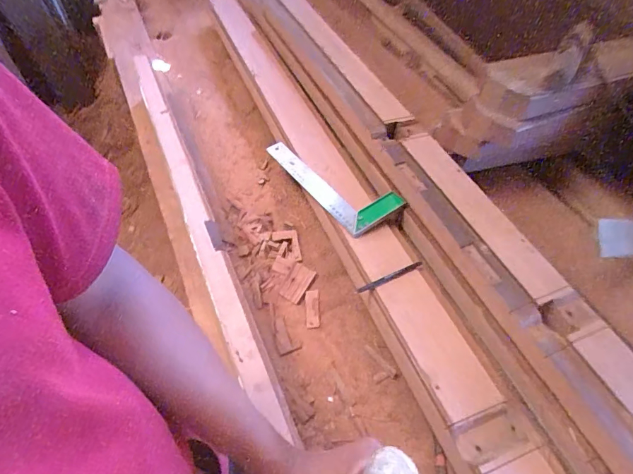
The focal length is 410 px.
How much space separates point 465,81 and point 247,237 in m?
1.01

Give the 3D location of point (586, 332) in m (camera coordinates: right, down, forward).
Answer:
(0.383, 0.136, 0.584)

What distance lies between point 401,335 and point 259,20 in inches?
52.92

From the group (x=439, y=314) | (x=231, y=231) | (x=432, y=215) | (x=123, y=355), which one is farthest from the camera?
(x=231, y=231)

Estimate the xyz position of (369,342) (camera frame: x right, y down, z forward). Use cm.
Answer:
(8.8, 17.7, 68.9)

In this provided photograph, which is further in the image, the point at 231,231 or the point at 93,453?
the point at 231,231

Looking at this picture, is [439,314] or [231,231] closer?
[439,314]

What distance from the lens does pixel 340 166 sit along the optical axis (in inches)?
37.52

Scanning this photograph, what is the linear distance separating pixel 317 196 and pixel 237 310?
1.007 ft

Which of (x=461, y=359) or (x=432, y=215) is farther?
(x=432, y=215)

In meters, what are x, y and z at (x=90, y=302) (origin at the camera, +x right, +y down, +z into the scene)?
(-0.183, 0.054, 0.334)

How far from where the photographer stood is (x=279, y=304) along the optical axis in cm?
78.4

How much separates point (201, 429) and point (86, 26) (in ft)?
5.92

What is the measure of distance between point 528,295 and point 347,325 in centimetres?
28.9

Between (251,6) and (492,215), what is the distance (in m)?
1.35

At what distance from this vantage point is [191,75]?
1.32 m

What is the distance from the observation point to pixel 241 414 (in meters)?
0.36

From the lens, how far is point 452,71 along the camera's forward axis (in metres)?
1.41

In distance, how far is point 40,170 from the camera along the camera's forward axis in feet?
0.83

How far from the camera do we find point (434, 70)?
1457 millimetres

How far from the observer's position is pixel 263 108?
1111 millimetres

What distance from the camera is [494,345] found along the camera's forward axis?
2.046ft

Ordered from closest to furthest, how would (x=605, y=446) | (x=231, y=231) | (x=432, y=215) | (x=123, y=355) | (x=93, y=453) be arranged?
1. (x=93, y=453)
2. (x=123, y=355)
3. (x=605, y=446)
4. (x=432, y=215)
5. (x=231, y=231)
